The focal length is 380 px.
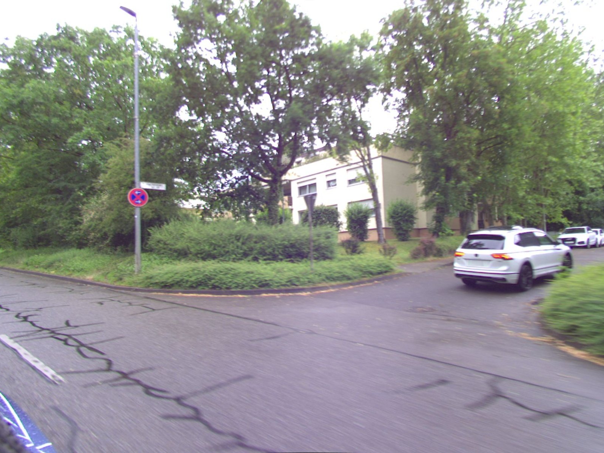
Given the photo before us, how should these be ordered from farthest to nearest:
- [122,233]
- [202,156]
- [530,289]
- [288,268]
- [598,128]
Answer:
[598,128]
[122,233]
[202,156]
[288,268]
[530,289]

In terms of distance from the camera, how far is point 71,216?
2317cm

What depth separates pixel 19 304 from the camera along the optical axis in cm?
854

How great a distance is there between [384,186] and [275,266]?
1908 centimetres

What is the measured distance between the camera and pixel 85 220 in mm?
19189

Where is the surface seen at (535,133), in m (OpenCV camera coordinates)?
(14.53, -5.59, 22.99)

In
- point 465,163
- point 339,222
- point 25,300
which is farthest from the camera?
point 339,222

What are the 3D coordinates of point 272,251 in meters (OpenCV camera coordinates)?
(-1.01, 0.84, 12.96)

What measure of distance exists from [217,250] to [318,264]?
137 inches

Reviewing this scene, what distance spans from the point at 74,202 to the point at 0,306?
16.8 meters

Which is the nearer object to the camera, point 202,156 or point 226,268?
point 226,268

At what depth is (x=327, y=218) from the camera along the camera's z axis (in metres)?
23.4

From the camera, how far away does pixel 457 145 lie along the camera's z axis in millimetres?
24213

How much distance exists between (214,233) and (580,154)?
25.4 m

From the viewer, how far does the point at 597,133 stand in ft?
100

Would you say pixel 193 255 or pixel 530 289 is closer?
pixel 530 289

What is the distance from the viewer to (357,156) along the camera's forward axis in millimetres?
31582

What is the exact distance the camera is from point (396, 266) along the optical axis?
14.3 metres

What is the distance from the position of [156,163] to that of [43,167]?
12.5 metres

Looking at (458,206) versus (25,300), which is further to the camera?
(458,206)

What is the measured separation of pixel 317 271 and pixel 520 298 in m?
5.77

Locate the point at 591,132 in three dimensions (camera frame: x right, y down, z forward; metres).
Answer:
(21.68, -6.86, 27.60)

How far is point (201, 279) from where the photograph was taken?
1068 cm
